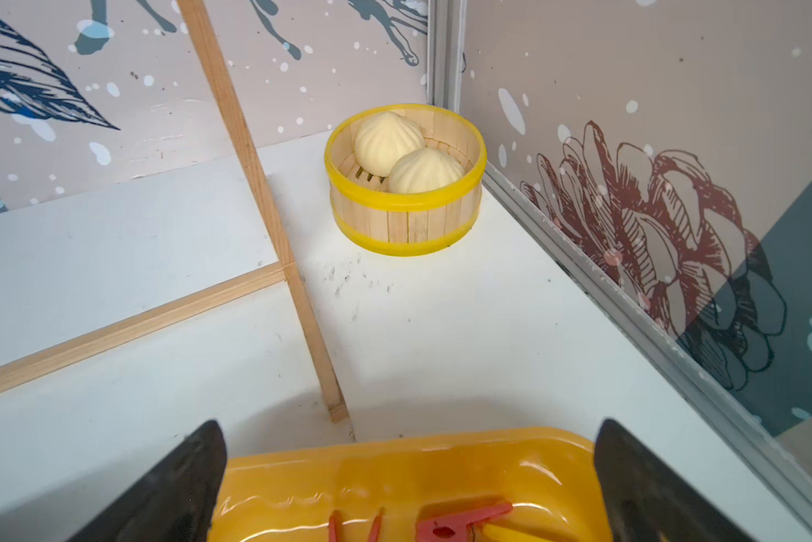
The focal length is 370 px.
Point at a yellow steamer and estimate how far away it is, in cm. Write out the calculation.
Pixel: (405, 186)
Edge pixels: (330, 180), (480, 180)
Apparent size = 480 − 330 = 150 px
Actual size ≈ 13.7 cm
Depth = focal length × actual size ÷ apparent size = 370 × 13.7 ÷ 150 = 33.8 cm
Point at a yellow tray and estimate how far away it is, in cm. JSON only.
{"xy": [390, 467], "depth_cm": 19.2}
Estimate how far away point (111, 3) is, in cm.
39.5
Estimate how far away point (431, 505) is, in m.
0.213
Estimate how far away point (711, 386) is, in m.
0.309
